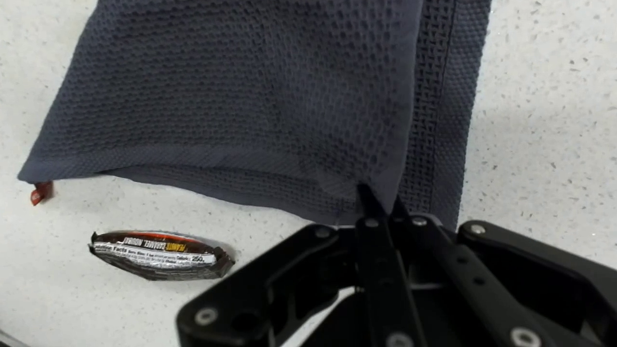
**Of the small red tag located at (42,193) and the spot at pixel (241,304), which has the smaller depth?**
It's the spot at pixel (241,304).

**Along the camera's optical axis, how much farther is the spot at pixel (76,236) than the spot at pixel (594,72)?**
The gap is 6.0 in.

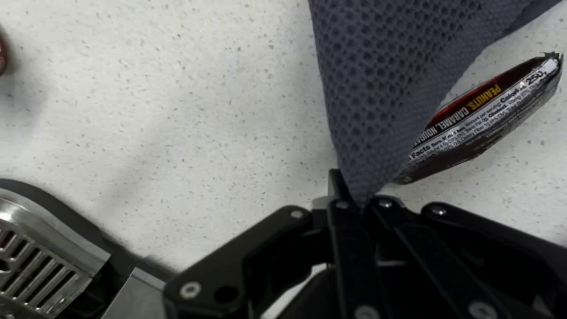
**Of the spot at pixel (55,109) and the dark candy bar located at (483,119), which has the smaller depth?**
It's the dark candy bar located at (483,119).

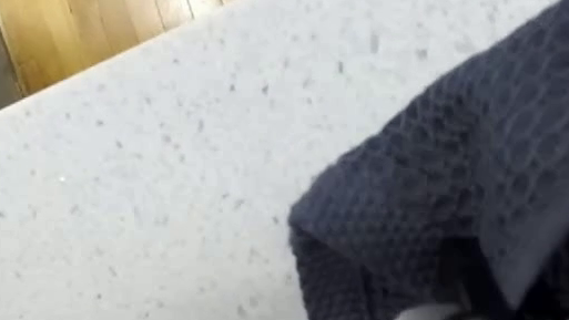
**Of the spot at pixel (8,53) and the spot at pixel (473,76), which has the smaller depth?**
It's the spot at pixel (473,76).

